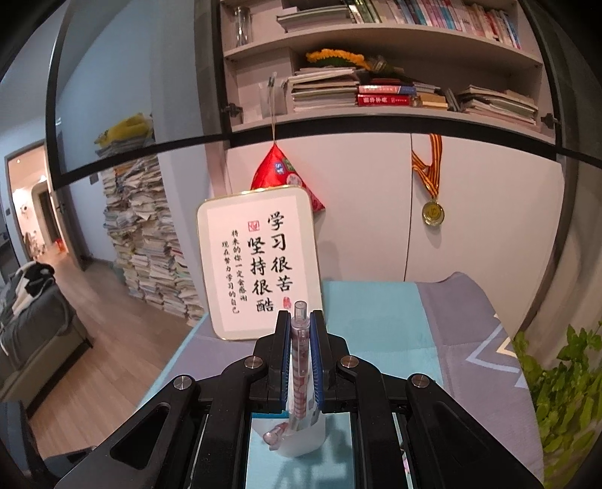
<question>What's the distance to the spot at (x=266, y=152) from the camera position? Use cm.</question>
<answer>I'd estimate 57.7 cm.</answer>
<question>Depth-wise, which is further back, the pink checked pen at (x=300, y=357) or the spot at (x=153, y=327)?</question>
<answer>My answer is the spot at (x=153, y=327).</answer>
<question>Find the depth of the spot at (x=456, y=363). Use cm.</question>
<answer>Close to 26.0 cm.</answer>
